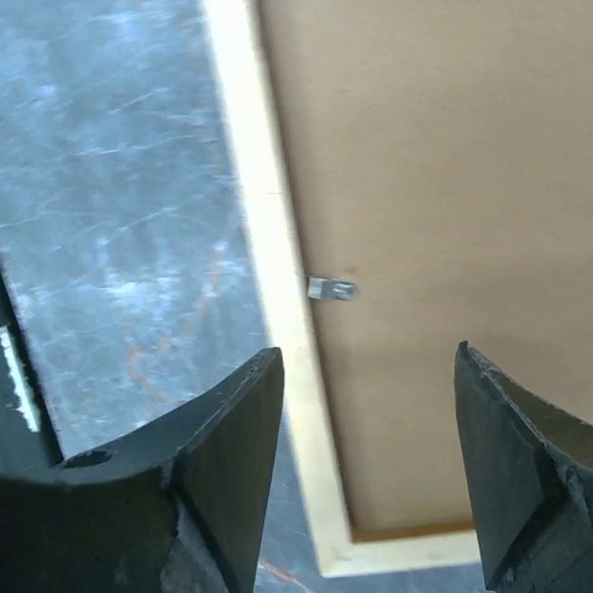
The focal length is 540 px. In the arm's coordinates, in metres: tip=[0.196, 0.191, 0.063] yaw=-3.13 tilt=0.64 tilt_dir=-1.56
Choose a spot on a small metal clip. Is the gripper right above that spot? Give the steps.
Small metal clip: pixel (328, 289)
Where the gripper would land: (370, 310)
Offset right in the picture ≈ -0.016 m
Offset up in the picture ≈ 0.008 m
Picture right, in the arm's axes = (cos(yaw), sin(yaw)) = (cos(-3.13), sin(-3.13)) = (-1.000, -0.012)
Picture up, in the arm's axes = (-sin(yaw), cos(yaw)) = (0.012, -1.000)
Move = offset right × picture right + offset up × picture up = -0.016 × (-1.000, -0.012) + 0.008 × (0.012, -1.000) = (0.016, -0.008) m
Target = tip + move = (0.196, 0.191) + (0.016, -0.008) = (0.212, 0.183) m
Distance to move = √(0.016² + (-0.008)²) = 0.018 m
Lined up (within 0.02 m)? 0.018 < 0.02, so yes
